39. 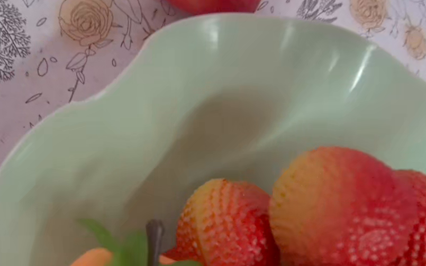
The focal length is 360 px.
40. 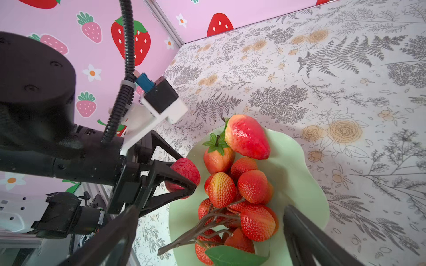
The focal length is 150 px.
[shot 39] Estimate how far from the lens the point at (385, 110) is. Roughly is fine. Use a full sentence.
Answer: From where the picture was taken, the point at (385, 110) is about 16cm away.
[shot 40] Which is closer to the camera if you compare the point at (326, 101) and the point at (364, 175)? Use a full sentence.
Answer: Of the point at (326, 101) and the point at (364, 175), the one in front from the camera's view is the point at (364, 175).
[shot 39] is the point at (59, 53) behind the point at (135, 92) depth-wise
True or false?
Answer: True.
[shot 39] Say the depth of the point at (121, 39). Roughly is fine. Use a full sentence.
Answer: The range from the camera to the point at (121, 39) is 18cm.
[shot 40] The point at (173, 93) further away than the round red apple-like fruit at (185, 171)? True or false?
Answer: False.
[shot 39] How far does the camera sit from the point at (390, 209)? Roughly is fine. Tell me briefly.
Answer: From the lens, the point at (390, 209) is about 11cm away.
